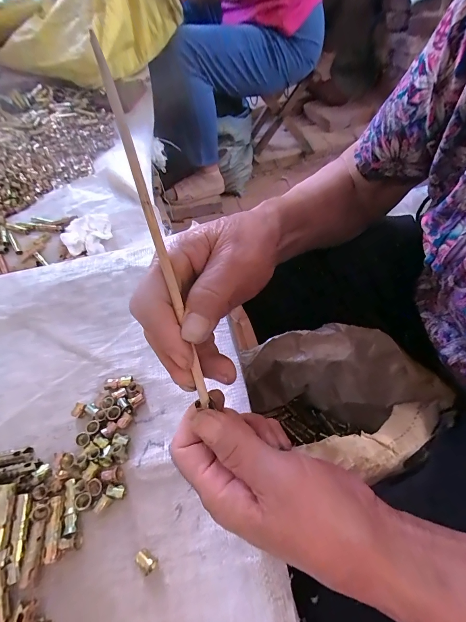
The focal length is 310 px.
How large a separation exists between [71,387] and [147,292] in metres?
0.179

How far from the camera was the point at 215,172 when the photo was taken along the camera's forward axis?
48.15 inches

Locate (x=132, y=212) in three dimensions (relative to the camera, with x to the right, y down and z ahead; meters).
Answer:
(-0.147, -0.143, 0.450)

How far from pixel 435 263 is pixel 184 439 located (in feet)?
0.869

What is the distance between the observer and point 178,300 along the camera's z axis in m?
0.176

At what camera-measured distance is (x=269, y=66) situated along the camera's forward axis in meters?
1.241

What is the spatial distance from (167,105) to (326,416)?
1.040m

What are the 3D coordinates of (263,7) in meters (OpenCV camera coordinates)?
(0.090, -0.902, 0.916)

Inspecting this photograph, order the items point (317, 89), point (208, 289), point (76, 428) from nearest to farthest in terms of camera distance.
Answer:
1. point (208, 289)
2. point (76, 428)
3. point (317, 89)

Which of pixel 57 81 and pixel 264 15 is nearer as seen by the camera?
pixel 57 81

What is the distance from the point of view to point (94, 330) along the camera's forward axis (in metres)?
0.329

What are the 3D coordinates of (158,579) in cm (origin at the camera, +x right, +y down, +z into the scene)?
(-5.1, 18.2, 20.9)

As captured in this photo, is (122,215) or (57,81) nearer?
(122,215)

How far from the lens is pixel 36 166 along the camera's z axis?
1.771ft

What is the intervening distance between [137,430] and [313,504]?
0.172 metres

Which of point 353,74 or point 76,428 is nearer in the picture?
point 76,428

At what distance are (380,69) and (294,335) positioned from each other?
5.402ft

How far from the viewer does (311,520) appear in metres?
0.140

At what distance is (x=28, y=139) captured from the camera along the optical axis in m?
0.601

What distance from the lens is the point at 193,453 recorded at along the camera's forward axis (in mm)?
178

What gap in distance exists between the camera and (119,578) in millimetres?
211

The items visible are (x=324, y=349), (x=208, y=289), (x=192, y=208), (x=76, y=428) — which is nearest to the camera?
(x=208, y=289)

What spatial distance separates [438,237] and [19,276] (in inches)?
17.79
